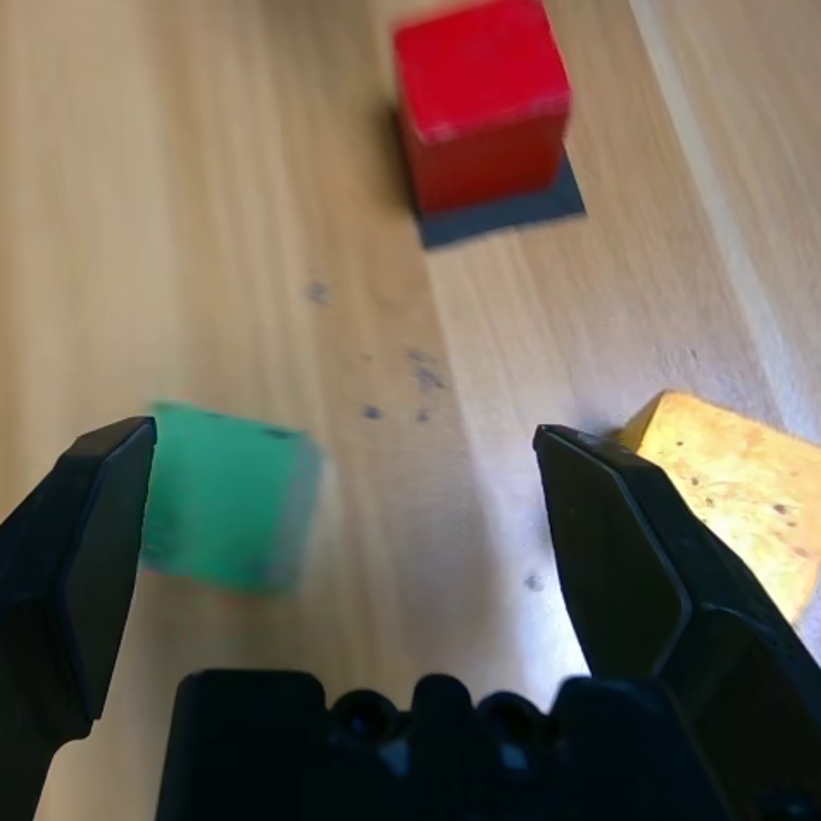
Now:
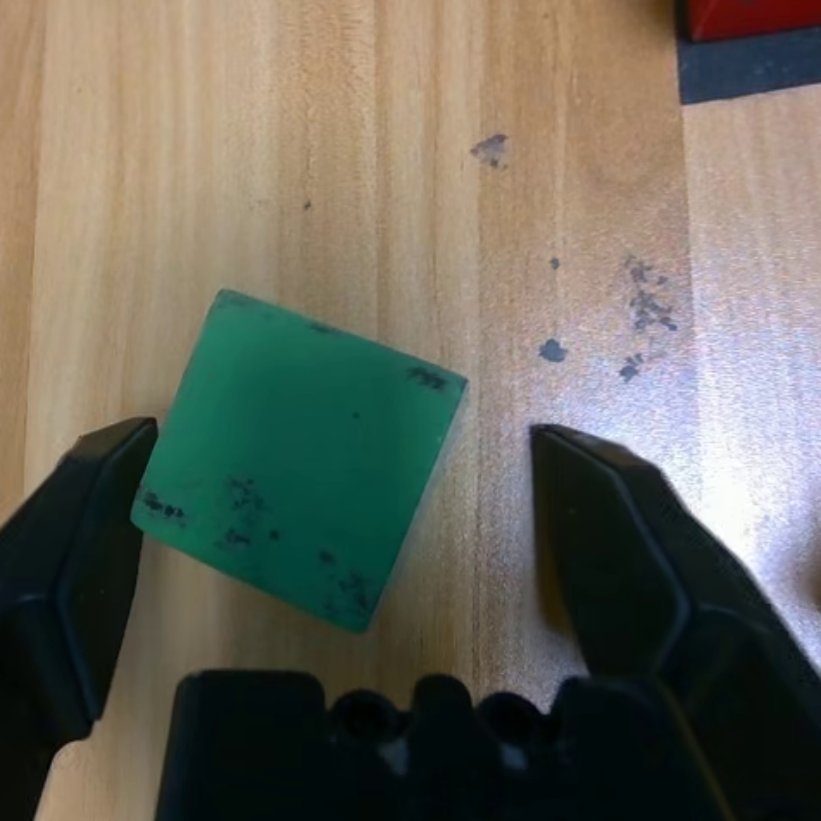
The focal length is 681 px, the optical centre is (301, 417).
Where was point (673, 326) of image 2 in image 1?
[443, 386]
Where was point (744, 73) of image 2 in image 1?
[458, 231]
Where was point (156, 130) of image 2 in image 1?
[93, 298]
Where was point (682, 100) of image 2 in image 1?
[422, 249]
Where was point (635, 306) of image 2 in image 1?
[418, 377]
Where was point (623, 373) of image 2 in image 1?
[418, 420]
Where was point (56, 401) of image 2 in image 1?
hidden
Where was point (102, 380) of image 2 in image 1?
hidden
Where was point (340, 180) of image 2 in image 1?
[222, 318]
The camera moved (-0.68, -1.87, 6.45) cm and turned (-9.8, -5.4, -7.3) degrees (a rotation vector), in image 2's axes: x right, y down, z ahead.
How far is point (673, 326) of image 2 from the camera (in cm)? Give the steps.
Same point in image 1: (443, 386)
Lens distortion: small
Without the rotation = (443, 386) rotated by (9.8, 5.4, 7.3) degrees = (526, 289)
Disparity in x = 526 − 673 = -147 px
Pixels from centre = 526 − 301 = 225 px
Depth = (focal length × move right − pixels from centre × move ahead) / disparity = (681 × (-0.68) − 225 × 6.45) / (-147) = (-463.08 − 1451.25) / (-147) = -1914.33 / (-147) = 13.0 cm
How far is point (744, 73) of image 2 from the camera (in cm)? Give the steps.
Same point in image 1: (458, 231)
Lens distortion: small
Without the rotation = (458, 231) rotated by (9.8, 5.4, 7.3) degrees = (572, 119)
Disparity in x = 572 − 744 = -172 px
Pixels from centre = 572 − 301 = 271 px
Depth = (focal length × move right − pixels from centre × move ahead) / disparity = (681 × (-0.68) − 271 × 6.45) / (-172) = (-463.08 − 1747.95) / (-172) = -2211.03 / (-172) = 12.9 cm
